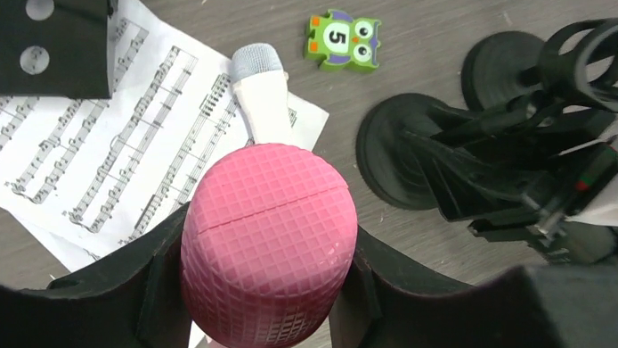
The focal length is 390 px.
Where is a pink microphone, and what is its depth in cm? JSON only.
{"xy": [267, 244], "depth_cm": 8.0}
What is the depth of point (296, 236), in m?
0.080
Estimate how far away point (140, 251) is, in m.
0.095
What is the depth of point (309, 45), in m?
0.351
